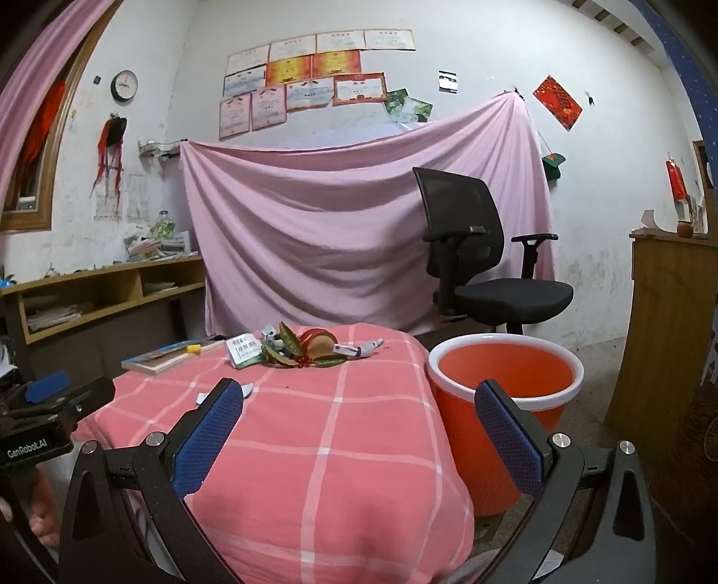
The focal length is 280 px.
depth from camera for point (558, 317)
1.28 meters

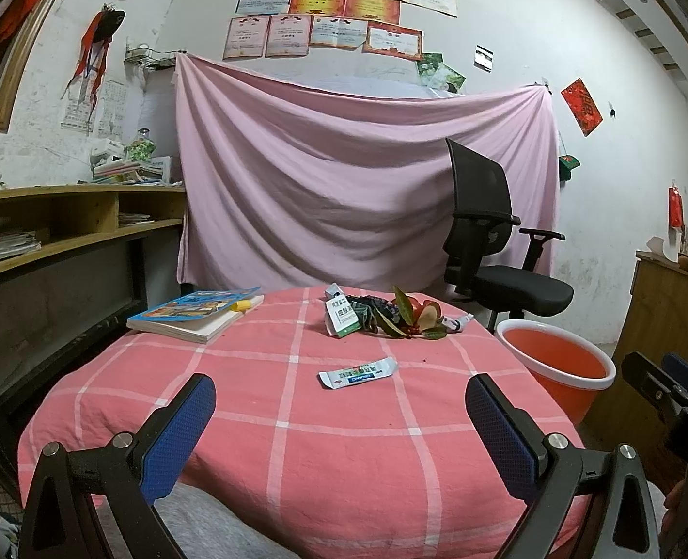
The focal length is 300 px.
depth from camera for point (251, 200)
1.13 meters

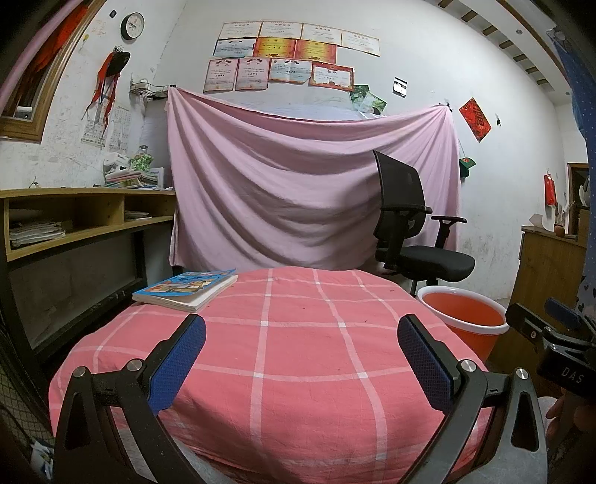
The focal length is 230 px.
depth from camera for point (352, 187)
1.23 meters

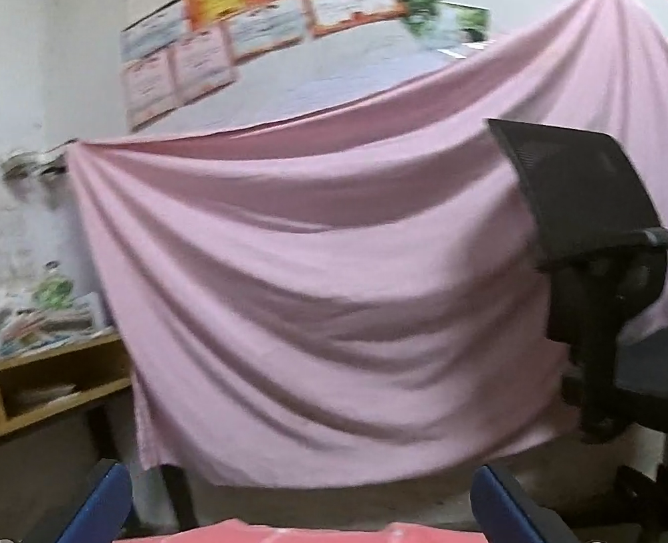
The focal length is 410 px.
depth from camera for point (352, 520)
1.01 meters

